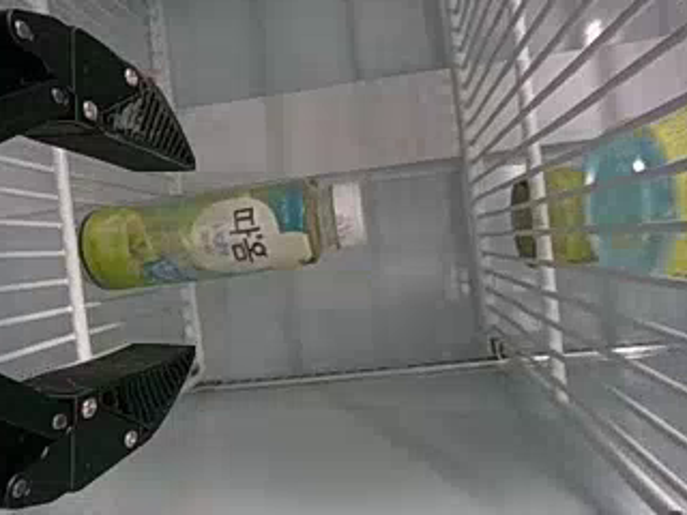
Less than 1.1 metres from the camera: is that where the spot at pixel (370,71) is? Yes
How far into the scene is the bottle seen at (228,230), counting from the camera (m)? 0.280 metres
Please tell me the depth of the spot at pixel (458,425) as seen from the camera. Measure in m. 0.288 metres
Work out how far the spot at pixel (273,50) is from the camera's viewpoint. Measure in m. 0.461 metres
